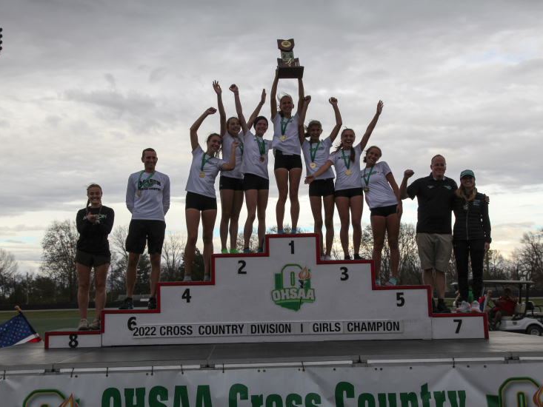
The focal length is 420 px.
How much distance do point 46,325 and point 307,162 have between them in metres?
14.1

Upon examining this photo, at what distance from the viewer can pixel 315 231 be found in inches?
250

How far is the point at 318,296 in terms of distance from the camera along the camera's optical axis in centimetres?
530

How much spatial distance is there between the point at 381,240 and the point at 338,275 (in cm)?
126

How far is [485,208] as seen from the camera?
6.12 metres

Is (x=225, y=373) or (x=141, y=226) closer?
(x=225, y=373)

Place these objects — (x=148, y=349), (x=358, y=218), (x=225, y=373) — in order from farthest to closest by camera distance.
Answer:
(x=358, y=218), (x=148, y=349), (x=225, y=373)

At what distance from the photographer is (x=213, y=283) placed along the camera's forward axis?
17.1 feet

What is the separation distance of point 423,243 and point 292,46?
351 centimetres

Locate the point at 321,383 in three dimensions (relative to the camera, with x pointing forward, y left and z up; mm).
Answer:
(3879, -455, -1637)

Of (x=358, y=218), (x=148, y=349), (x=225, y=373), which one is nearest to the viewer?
(x=225, y=373)

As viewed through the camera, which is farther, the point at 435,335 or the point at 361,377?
the point at 435,335

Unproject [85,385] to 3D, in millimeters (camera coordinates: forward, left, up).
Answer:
(3781, 1689, -1652)

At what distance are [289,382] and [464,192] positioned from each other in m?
3.81

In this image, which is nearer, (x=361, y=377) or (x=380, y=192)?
(x=361, y=377)

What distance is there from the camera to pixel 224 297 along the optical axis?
5.22 meters

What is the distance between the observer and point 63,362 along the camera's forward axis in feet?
12.8

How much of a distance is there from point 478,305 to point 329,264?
85.4 inches

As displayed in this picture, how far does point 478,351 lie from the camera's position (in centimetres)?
417

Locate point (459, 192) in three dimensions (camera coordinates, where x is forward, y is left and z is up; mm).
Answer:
(6067, -2626, 151)

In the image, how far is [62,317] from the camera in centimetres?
2083

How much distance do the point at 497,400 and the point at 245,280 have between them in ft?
9.34

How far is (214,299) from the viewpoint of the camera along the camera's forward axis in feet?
17.1
